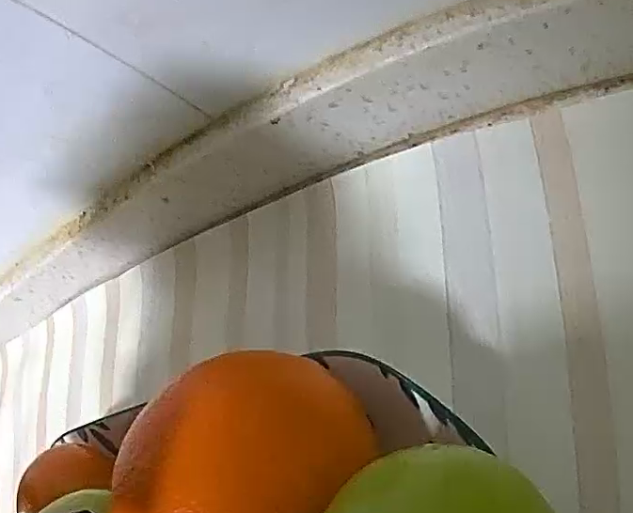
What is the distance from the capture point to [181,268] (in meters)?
0.28

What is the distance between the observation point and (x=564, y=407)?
0.498ft

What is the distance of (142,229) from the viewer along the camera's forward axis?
0.28m

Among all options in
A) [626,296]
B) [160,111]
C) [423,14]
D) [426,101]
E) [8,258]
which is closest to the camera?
[626,296]

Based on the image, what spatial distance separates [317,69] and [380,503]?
0.536 feet

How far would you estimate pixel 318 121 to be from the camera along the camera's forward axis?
0.22 metres

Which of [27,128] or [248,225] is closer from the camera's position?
[27,128]

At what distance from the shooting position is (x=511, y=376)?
0.544ft

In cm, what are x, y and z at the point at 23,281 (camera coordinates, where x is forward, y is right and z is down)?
(31.8, -17.4, 0.3)

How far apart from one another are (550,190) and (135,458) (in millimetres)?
149

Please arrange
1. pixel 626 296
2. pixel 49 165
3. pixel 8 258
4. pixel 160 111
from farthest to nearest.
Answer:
pixel 8 258, pixel 49 165, pixel 160 111, pixel 626 296

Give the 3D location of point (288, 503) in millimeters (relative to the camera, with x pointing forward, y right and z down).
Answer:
(120, -7, 54)

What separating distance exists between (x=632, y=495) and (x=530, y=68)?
14.3 cm

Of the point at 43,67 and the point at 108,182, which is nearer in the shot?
the point at 43,67

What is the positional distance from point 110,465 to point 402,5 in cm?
20.9

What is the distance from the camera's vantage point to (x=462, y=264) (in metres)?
0.19

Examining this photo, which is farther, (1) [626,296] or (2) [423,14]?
(2) [423,14]

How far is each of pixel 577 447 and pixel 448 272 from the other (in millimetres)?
73

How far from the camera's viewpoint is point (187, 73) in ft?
0.69

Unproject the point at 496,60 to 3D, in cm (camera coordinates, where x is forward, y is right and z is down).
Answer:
(18.5, 5.6, -7.0)

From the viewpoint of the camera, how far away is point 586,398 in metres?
0.15

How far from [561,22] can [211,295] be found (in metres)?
0.18

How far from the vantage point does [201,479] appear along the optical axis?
0.402ft
